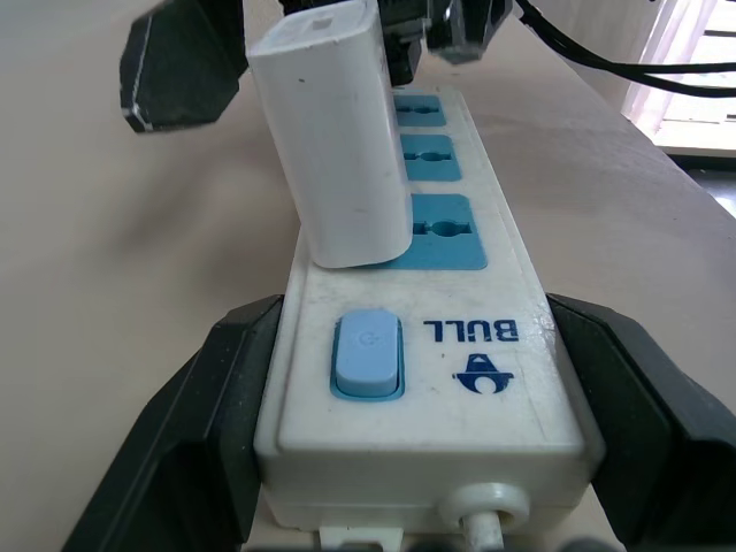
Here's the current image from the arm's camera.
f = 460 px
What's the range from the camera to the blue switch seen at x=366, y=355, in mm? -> 80 millimeters or so.
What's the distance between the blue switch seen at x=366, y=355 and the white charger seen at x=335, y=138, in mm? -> About 39 millimeters, straight-line.
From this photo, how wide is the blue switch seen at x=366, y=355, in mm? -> roughly 12 millimeters
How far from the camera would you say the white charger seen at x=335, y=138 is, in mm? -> Roughly 82 millimeters.
